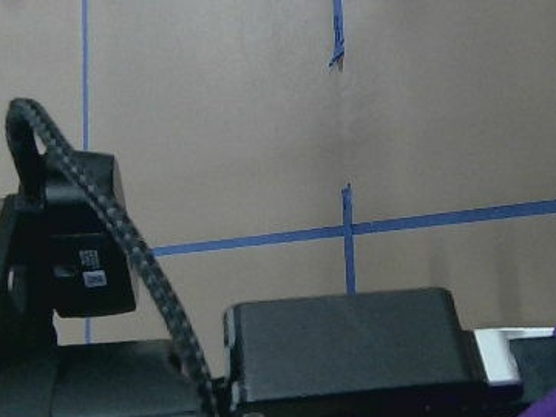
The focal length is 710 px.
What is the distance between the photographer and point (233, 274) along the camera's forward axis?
741 mm

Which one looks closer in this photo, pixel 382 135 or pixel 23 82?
pixel 382 135

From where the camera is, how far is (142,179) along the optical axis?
2.797 feet

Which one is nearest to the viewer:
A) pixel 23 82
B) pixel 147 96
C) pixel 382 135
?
pixel 382 135

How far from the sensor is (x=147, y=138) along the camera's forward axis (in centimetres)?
85.3

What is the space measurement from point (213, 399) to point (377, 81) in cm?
48.3

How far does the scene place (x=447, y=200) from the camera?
58.1cm

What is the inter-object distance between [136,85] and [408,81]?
1.259 ft

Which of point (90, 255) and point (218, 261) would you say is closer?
point (90, 255)

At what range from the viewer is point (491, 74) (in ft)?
1.843

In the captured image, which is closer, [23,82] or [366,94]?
[366,94]

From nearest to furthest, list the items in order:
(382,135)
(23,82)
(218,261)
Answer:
(382,135) < (218,261) < (23,82)

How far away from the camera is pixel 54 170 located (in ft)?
0.773

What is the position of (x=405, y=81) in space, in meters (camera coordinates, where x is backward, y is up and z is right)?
(-0.615, 0.110, 0.110)

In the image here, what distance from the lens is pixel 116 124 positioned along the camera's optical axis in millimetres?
895

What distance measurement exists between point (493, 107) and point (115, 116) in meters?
0.503

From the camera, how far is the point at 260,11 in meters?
0.740

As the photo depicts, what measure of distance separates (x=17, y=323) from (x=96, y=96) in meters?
0.736

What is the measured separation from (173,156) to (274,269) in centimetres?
20.0

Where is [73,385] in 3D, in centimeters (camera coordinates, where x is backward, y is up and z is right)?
(-20.9, -5.1, -5.9)

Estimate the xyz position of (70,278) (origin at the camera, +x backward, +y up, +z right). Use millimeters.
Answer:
(-257, -25, -73)

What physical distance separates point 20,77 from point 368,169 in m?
0.633

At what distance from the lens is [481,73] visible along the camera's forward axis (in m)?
0.568
